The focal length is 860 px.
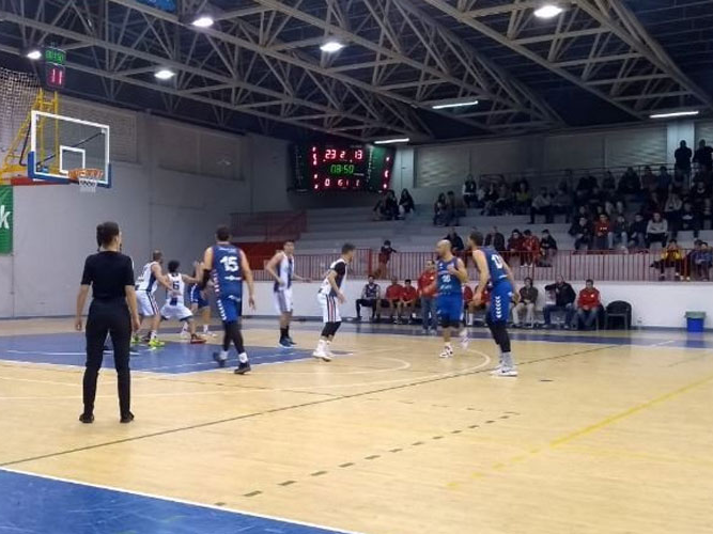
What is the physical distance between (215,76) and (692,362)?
18.0m

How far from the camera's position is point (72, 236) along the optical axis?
30.5m

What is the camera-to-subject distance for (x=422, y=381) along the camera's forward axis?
11352 mm

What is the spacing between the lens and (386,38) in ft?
85.8

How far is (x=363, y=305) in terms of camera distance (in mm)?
29077

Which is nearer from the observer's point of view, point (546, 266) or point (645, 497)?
point (645, 497)

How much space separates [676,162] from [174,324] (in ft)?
62.2

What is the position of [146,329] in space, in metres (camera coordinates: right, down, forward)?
(-4.54, 1.35, 18.58)

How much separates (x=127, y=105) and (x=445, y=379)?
24033 mm

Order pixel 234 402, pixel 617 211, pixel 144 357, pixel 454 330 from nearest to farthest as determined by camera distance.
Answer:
pixel 234 402, pixel 144 357, pixel 454 330, pixel 617 211

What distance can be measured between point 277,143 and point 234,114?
8.71ft

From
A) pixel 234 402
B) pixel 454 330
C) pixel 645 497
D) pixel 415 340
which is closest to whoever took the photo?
pixel 645 497

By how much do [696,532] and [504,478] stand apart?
145cm

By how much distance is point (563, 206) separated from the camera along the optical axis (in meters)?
31.8

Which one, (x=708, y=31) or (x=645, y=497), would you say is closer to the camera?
(x=645, y=497)

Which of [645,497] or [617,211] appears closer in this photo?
[645,497]

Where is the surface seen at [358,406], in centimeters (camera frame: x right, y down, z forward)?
(2, 147, 909)

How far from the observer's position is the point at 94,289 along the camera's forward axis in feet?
27.0

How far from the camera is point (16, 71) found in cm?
2797

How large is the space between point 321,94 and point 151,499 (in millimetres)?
29042

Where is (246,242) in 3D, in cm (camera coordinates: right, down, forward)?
(-459, -100, 3584)

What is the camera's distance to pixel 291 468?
6116 mm

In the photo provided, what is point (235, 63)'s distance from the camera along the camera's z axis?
27353 mm
